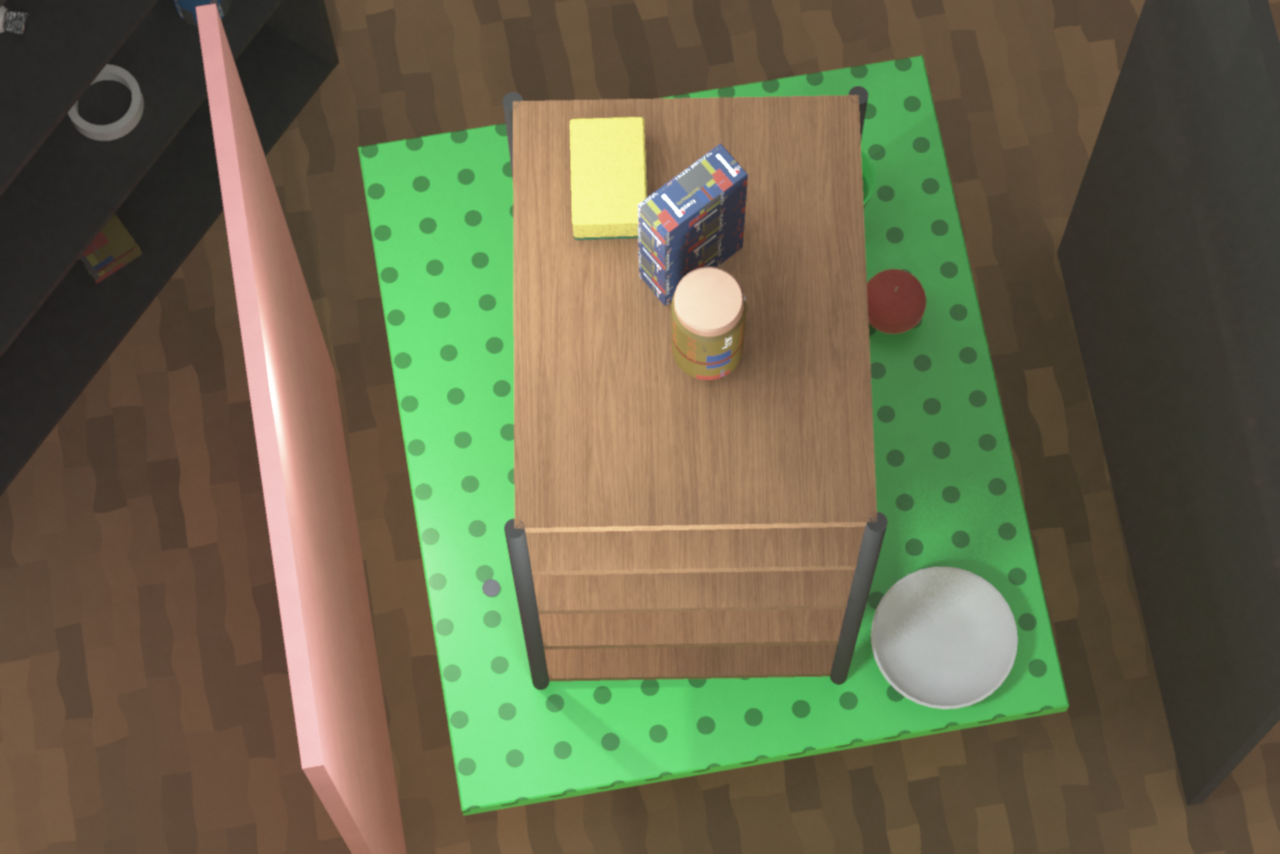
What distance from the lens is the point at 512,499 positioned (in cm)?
317.6

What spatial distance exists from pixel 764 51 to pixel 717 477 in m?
1.708

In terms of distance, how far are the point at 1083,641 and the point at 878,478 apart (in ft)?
2.695

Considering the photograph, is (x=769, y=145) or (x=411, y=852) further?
(x=411, y=852)

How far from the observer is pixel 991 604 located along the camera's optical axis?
10.220ft

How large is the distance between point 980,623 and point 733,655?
0.879 feet

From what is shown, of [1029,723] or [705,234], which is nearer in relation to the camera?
[705,234]

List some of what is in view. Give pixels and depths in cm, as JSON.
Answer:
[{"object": "bowl", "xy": [944, 637], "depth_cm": 312.1}, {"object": "box", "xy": [692, 222], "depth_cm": 247.7}]

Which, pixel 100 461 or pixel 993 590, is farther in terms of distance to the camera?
pixel 100 461

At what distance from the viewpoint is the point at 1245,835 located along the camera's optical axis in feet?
12.509

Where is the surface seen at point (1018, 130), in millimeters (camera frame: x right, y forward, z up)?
(537, 4128, 420)

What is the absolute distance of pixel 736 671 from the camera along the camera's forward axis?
10.171 ft

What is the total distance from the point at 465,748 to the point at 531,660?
0.164m

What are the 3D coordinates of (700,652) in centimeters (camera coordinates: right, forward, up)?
(6.5, 310.7, -24.1)

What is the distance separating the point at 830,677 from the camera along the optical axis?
3.106m

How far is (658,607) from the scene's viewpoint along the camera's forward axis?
2827 millimetres

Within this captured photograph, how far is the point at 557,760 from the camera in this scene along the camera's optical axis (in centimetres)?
308.6

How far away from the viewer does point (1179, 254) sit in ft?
11.047
